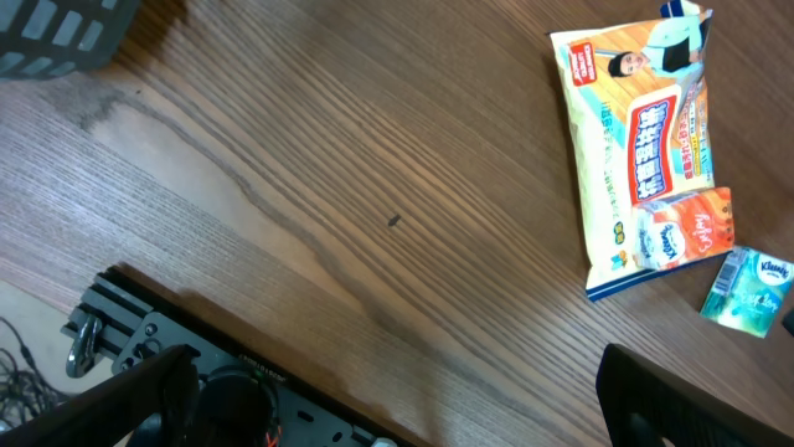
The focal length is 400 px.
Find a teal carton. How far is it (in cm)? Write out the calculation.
Position in the image: (751, 286)
Edges: (732, 327), (766, 255)
Span in pixels = sqrt((766 - 732)^2 + (327 - 255)^2) = 80 px
Actual span: about 7.1 cm
Distance from the camera = focal length * actual span / span in pixels = 400 * 7.1 / 80 = 35.5 cm
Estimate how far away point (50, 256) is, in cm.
32.8
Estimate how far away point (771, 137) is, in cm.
35.9
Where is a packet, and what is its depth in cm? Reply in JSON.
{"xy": [629, 66], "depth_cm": 28.8}
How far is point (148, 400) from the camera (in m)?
0.079
